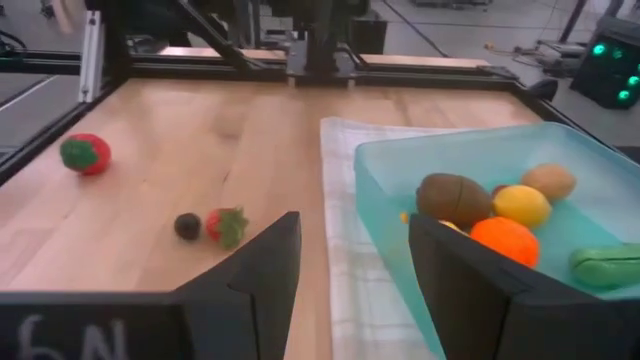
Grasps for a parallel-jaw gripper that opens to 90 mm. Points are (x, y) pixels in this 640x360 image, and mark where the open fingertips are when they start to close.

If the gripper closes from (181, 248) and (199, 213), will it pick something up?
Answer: Yes

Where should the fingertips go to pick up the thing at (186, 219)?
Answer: [[175, 248], [206, 214]]

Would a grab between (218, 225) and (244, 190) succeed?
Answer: No

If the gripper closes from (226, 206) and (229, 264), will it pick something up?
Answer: Yes

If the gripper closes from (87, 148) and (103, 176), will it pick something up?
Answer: Yes

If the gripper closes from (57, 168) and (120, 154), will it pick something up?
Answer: Yes

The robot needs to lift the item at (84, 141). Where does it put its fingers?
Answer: [[56, 169], [121, 154]]

